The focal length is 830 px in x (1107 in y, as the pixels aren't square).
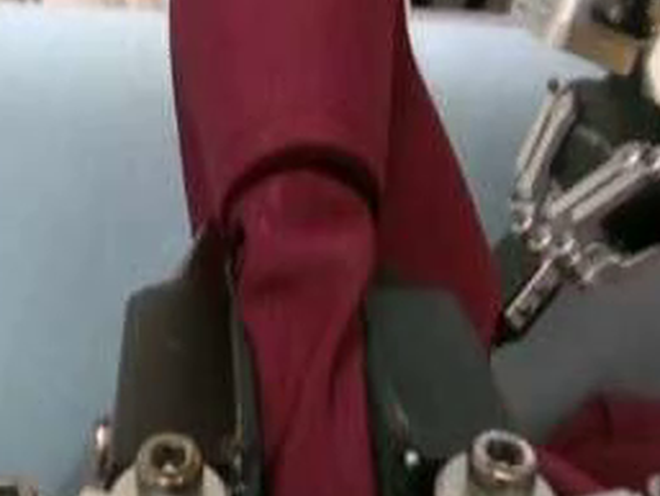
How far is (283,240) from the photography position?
115 mm

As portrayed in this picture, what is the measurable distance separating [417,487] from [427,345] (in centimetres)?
2.0

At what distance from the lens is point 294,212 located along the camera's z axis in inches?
4.59

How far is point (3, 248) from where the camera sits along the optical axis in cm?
63.8

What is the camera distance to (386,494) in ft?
0.335

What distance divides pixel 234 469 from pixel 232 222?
0.033 metres

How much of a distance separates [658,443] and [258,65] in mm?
488

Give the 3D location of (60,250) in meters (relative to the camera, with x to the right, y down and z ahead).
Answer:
(-0.218, 0.002, 0.643)

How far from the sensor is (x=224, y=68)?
4.96 inches

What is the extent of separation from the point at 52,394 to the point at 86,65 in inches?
9.29

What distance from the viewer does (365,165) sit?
121mm

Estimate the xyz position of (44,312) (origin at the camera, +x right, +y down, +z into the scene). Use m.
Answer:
(-0.240, 0.041, 0.667)

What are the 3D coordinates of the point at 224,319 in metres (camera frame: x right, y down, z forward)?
(-0.015, 0.008, 0.116)

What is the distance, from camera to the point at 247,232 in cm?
11.8

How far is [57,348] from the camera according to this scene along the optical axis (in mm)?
683

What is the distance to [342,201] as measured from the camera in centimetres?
12.0
